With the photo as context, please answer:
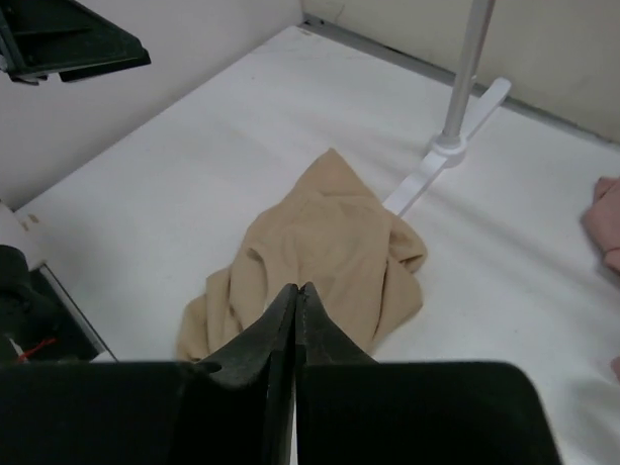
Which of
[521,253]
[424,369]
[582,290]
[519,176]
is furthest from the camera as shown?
[519,176]

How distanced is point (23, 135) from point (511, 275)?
78.0cm

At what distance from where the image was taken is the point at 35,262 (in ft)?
1.989

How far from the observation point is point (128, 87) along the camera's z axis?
74.7cm

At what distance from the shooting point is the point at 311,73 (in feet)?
2.631

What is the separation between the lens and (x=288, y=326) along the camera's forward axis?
0.333ft

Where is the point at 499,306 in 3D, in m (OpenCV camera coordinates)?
(0.230, 0.090, 0.479)

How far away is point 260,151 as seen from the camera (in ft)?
2.264

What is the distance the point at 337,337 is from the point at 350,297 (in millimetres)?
352

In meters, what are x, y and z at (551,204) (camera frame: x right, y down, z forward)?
(0.338, -0.039, 0.551)

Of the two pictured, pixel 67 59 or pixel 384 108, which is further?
pixel 384 108

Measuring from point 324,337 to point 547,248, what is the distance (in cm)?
52.2

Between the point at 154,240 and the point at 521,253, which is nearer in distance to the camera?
the point at 521,253

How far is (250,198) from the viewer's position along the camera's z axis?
24.79 inches

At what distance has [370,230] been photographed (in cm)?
48.8

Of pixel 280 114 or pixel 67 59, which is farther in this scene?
pixel 280 114

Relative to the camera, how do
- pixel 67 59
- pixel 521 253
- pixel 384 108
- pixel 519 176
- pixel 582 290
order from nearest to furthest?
pixel 67 59 < pixel 582 290 < pixel 521 253 < pixel 519 176 < pixel 384 108

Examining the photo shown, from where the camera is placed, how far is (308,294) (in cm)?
13.0

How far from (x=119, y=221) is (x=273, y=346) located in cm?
62.8

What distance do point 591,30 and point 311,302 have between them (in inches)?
26.11

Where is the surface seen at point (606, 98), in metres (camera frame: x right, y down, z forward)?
(0.447, -0.202, 0.595)

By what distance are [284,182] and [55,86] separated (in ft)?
1.361

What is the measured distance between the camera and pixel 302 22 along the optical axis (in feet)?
3.107
